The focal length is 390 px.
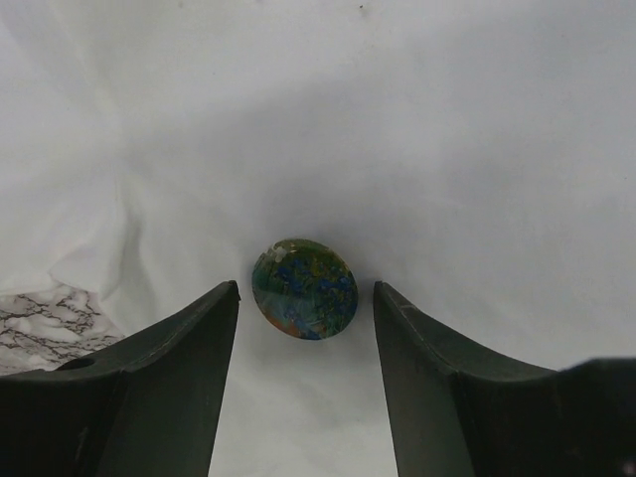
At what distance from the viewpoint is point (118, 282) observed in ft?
0.557

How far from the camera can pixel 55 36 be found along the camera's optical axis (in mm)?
137

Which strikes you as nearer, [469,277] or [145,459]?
[145,459]

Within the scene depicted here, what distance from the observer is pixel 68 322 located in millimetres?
188

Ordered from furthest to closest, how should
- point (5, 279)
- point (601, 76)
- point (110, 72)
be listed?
point (5, 279)
point (110, 72)
point (601, 76)

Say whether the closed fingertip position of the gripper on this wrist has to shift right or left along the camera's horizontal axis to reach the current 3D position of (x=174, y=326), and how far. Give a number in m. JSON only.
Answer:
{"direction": "left", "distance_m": 0.031}

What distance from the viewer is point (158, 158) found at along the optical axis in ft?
0.486

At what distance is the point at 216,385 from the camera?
118 millimetres

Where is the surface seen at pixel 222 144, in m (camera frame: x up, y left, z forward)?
(0.036, 0.036, 0.142)

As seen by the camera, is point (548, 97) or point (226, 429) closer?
point (548, 97)

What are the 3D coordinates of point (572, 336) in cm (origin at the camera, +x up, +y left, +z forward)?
(-3.4, -9.3, 14.2)

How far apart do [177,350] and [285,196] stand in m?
0.074

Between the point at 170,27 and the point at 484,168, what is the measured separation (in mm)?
115

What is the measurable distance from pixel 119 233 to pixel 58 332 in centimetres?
7.4

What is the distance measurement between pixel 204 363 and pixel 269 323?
0.193ft

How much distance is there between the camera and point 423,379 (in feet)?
0.251

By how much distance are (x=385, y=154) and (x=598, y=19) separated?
0.071 meters

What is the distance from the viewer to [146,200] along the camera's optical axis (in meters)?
0.155

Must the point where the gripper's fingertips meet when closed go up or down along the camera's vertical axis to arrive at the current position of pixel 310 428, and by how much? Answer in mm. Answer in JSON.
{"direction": "down", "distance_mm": 66}

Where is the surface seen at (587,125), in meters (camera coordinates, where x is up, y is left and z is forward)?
(0.037, -0.084, 0.120)

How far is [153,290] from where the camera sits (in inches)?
6.65

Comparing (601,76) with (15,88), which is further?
(15,88)

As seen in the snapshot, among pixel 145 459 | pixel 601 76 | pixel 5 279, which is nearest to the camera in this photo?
pixel 145 459

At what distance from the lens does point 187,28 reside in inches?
5.09

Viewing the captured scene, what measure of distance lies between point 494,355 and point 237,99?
0.113 meters

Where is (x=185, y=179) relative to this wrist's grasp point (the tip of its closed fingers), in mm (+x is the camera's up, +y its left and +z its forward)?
(43, 46, 0)

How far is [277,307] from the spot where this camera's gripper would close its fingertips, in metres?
0.013
